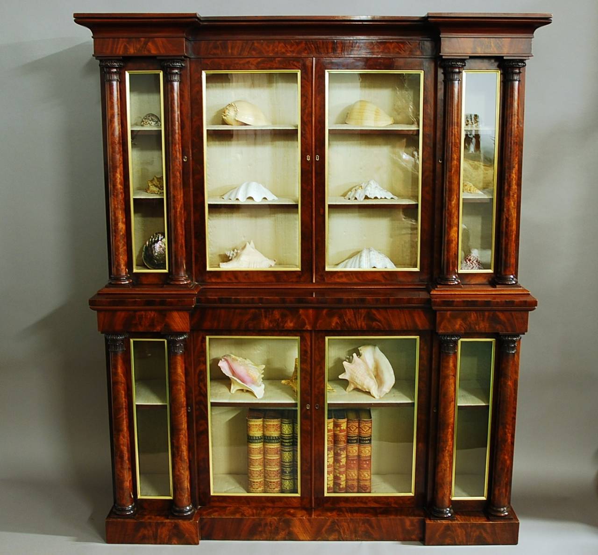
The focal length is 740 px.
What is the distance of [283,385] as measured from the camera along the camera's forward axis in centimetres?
339

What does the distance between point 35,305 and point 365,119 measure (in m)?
2.04

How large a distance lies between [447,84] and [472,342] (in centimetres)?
111

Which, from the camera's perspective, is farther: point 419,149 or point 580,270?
point 580,270

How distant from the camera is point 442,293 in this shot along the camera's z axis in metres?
3.12

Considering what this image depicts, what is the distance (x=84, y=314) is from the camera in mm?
3945

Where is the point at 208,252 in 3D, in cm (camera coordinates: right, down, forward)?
(-40, -11, 323)

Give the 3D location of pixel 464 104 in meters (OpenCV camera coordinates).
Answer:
(0.70, -0.73, 3.09)

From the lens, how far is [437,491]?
10.8 ft

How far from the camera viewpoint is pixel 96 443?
404 centimetres

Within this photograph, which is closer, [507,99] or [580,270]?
[507,99]

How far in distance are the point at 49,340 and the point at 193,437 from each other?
1148mm

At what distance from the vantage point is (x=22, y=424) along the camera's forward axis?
4.04 m

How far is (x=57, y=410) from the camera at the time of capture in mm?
4031

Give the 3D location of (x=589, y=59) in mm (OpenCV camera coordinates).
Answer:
(1444, -1087, 3656)

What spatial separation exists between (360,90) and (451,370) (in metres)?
1.28

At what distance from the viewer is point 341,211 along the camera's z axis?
3.27m

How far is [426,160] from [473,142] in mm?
209

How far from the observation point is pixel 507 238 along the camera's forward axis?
313 centimetres

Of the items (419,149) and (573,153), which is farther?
(573,153)

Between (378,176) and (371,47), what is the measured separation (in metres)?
0.55
